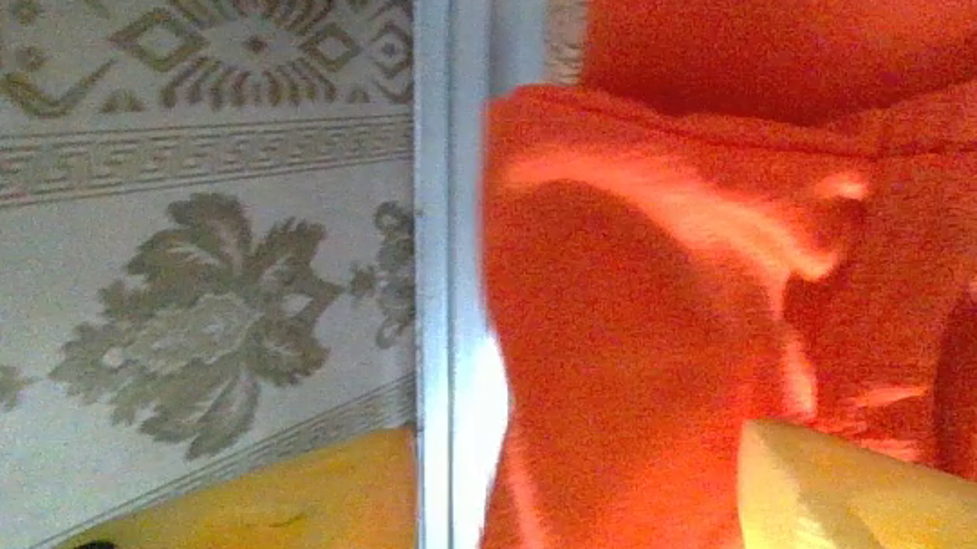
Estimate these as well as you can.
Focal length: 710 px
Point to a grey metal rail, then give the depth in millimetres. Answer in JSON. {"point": [455, 129], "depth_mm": 216}
